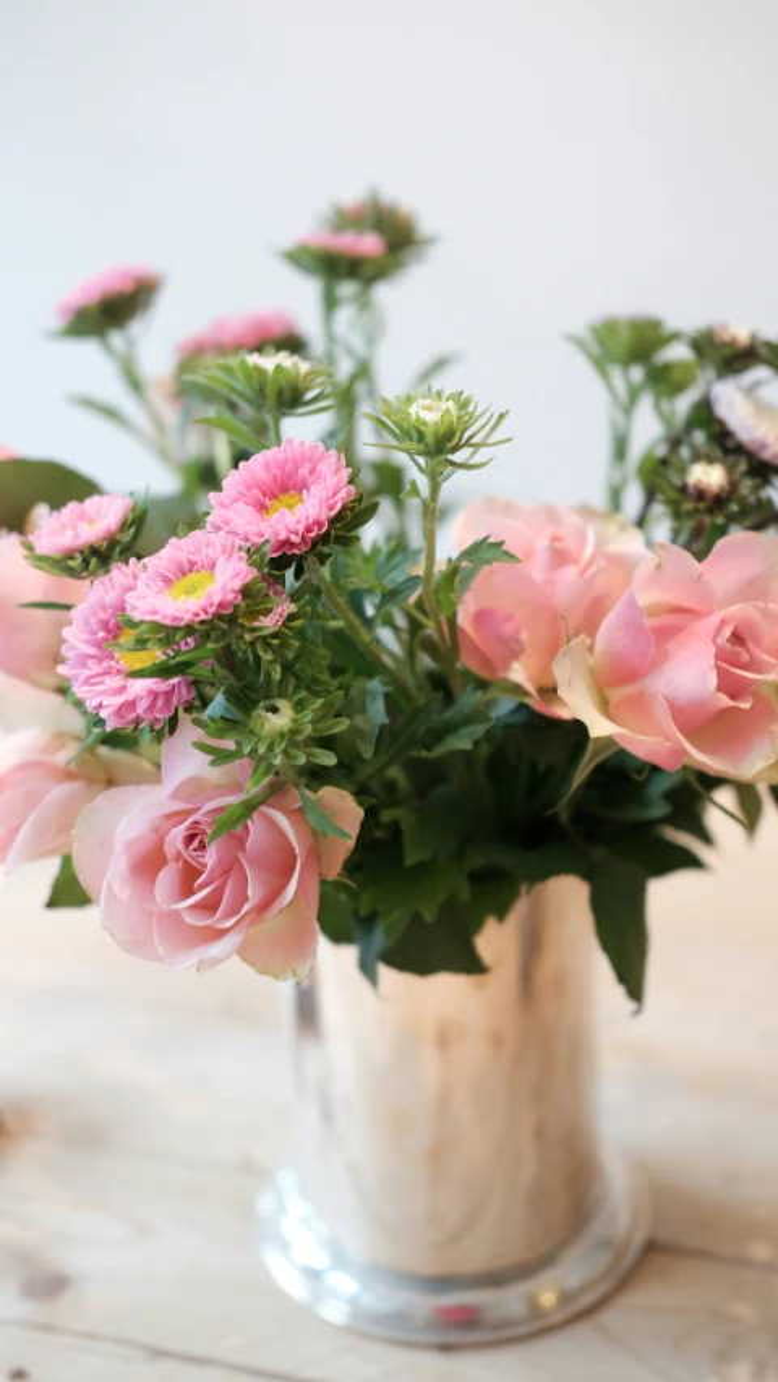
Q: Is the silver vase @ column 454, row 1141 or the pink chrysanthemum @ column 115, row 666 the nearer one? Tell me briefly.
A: Going with the pink chrysanthemum.
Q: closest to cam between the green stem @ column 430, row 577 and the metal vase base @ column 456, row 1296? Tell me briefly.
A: The green stem.
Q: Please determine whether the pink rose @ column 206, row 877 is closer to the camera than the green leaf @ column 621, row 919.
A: Yes.
